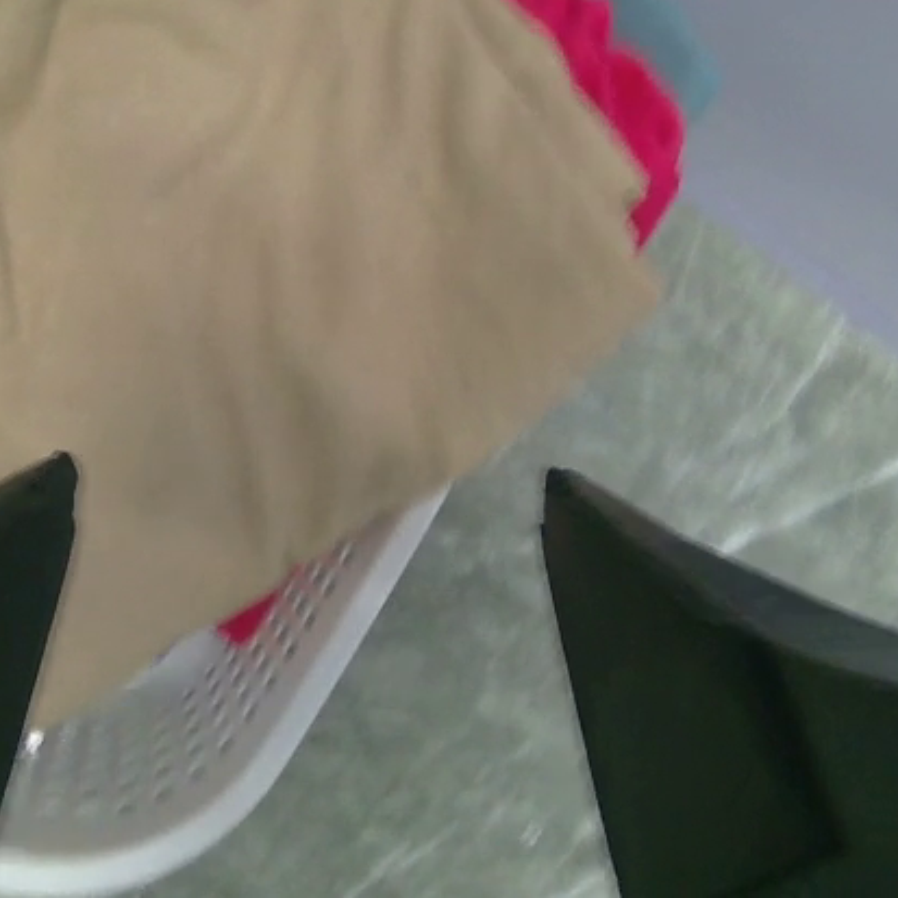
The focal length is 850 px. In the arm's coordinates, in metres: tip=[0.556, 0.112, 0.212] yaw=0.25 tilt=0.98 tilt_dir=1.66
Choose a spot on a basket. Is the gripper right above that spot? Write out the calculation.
Basket: at (133, 788)
Going straight down, the gripper lands at: (242, 470)
Offset right in the image ≈ -0.028 m
Offset up in the image ≈ -0.100 m
Image right, in the arm's axes = (cos(yaw), sin(yaw)) = (cos(0.25), sin(0.25)) = (0.969, 0.247)
Image up, in the arm's axes = (-sin(yaw), cos(yaw)) = (-0.247, 0.969)
Move = offset right × image right + offset up × image up = -0.028 × (0.969, 0.247) + (-0.100) × (-0.247, 0.969) = (-0.002, -0.104) m
New position = tip + move = (0.556, 0.112) + (-0.002, -0.104) = (0.554, 0.008) m
Length of the move = √((-0.002)² + (-0.104)²) = 0.104 m
Lined up (within 0.02 m)? 0.104 ≥ 0.02, so no
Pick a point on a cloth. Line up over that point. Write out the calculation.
Cloth: at (166, 168)
Going straight down, the gripper lands at: (242, 470)
Offset right in the image ≈ -0.024 m
Offset up in the image ≈ 0.080 m
Image right, in the arm's axes = (cos(yaw), sin(yaw)) = (cos(0.25), sin(0.25)) = (0.969, 0.247)
Image up, in the arm's axes = (-sin(yaw), cos(yaw)) = (-0.247, 0.969)
Move = offset right × image right + offset up × image up = -0.024 × (0.969, 0.247) + 0.080 × (-0.247, 0.969) = (-0.043, 0.072) m
New position = tip + move = (0.556, 0.112) + (-0.043, 0.072) = (0.513, 0.184) m
Length of the move = √((-0.043)² + 0.072²) = 0.084 m
Lined up before moving (within 0.02 m)? 0.084 ≥ 0.02, so no
